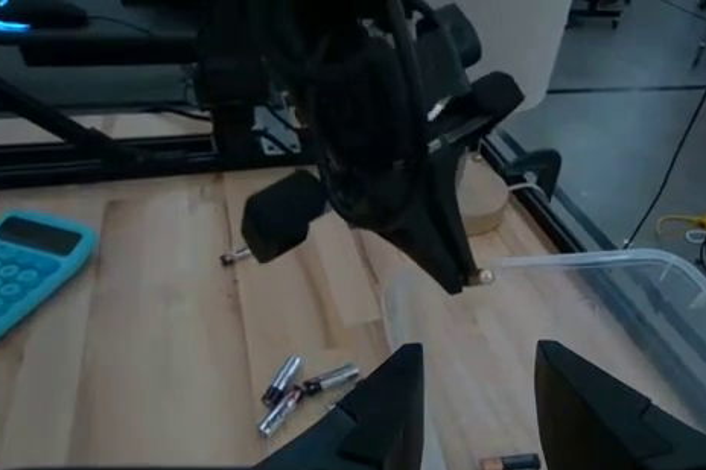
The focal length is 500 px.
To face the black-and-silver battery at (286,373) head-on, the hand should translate 13.1cm to the left and 17.7cm down.
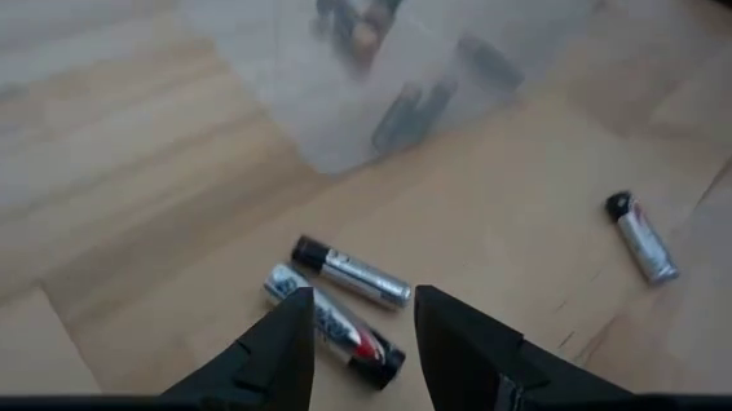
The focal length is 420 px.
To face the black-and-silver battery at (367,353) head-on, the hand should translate 0.4cm to the right and 2.3cm down.
